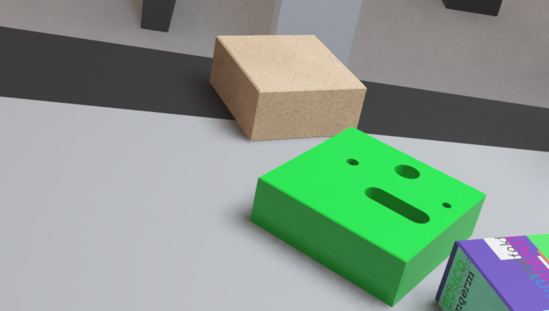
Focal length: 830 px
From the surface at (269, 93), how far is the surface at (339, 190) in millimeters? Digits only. 78
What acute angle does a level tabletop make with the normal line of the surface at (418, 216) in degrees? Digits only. 0
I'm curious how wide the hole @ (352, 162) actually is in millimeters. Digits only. 6
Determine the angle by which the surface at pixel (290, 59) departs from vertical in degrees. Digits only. 90
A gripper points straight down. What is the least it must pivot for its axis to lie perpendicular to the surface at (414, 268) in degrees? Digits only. 90
